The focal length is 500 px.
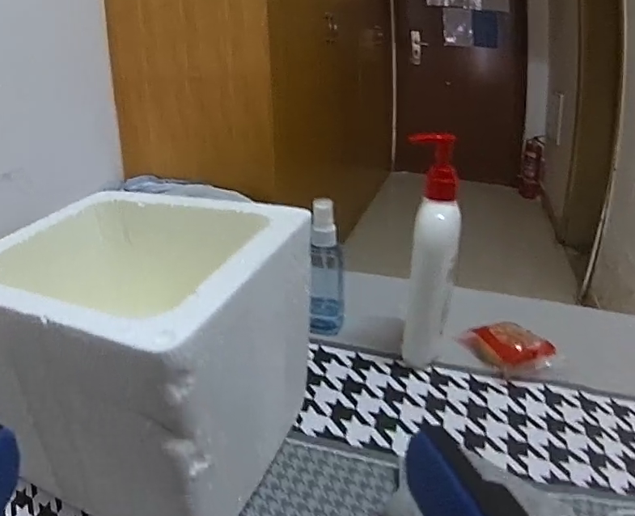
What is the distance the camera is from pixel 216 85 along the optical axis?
4.839 feet

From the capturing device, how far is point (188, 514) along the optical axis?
225 mm

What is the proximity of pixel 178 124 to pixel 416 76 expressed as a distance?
262.6 cm

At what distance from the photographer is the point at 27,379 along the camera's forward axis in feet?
0.723

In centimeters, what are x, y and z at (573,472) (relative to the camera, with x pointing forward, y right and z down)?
(31.7, 20.4, 15.4)

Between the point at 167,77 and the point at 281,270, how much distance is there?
4.729 ft

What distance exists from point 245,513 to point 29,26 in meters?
1.437

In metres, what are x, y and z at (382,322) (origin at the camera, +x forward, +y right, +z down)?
(0.509, 0.068, 0.065)

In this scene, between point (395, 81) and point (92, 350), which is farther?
point (395, 81)

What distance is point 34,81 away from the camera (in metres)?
1.220

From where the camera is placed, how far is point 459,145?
377.2 centimetres

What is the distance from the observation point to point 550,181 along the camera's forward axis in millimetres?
3162

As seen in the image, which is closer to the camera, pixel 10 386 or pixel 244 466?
pixel 10 386

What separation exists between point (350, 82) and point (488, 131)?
1.732m

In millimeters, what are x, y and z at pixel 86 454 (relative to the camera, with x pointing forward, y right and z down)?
(229, -120, 106)

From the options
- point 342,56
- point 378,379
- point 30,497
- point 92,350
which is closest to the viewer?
point 92,350

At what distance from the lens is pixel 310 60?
1761 millimetres

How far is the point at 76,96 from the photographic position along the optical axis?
1.401m

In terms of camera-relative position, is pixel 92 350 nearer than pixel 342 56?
Yes

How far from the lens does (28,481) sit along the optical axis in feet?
0.935

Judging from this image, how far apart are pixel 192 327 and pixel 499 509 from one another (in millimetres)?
145

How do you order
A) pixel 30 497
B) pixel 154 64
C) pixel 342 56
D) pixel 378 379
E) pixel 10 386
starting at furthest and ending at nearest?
pixel 342 56 → pixel 154 64 → pixel 378 379 → pixel 30 497 → pixel 10 386

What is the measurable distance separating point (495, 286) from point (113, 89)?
1.823 metres
